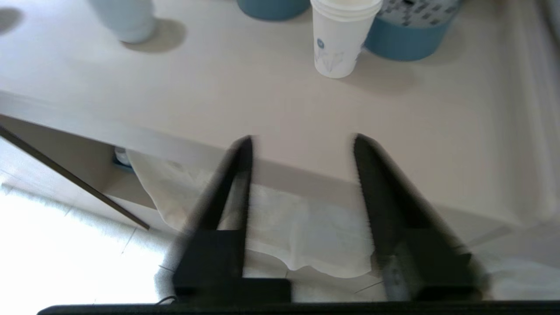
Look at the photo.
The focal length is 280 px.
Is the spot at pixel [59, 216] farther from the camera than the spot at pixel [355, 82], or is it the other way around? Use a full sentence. Of the spot at pixel [59, 216] and the spot at pixel [355, 82], the one sitting further away is the spot at pixel [59, 216].
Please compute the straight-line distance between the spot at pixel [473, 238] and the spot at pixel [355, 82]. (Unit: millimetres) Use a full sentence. The direct distance between the spot at pixel [473, 238] and the spot at pixel [355, 82] works out to 234 millimetres.
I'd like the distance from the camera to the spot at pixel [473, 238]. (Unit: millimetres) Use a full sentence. The spot at pixel [473, 238] is at a depth of 333 millimetres.
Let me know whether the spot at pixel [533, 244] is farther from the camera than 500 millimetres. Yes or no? no
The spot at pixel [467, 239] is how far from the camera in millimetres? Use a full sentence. In camera coordinates, the spot at pixel [467, 239] has a depth of 340 millimetres.
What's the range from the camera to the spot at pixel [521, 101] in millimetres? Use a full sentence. Looking through the camera, the spot at pixel [521, 101] is about 306 millimetres away.
